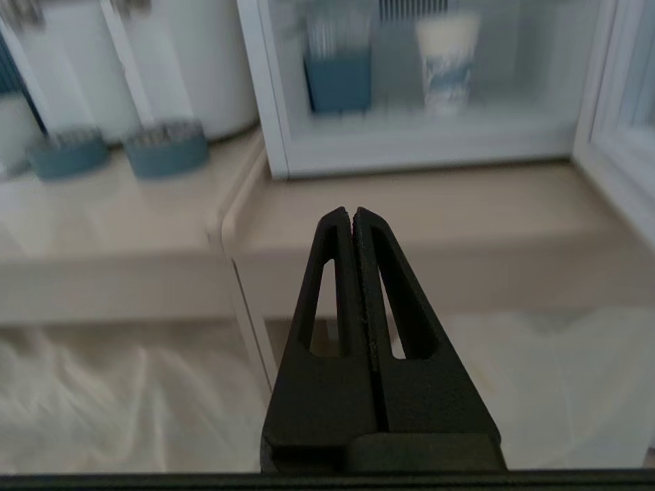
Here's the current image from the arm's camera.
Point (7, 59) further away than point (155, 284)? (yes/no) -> Yes
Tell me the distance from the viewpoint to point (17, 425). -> 32.6 inches
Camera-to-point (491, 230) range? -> 16.9 inches
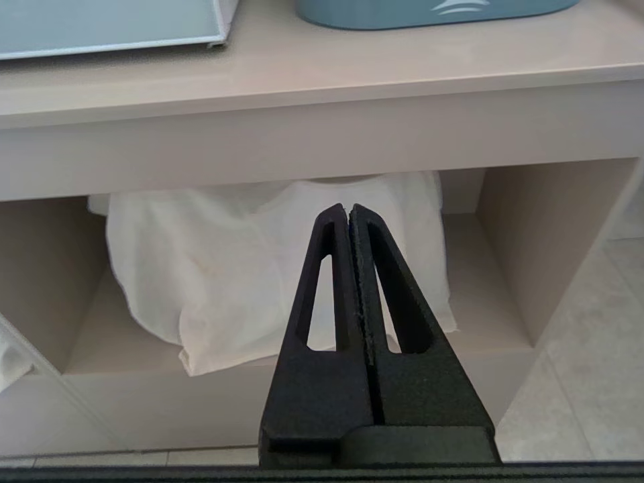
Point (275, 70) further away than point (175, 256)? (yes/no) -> No
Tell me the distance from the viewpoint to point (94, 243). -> 35.1 inches
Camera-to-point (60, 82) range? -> 16.5 inches
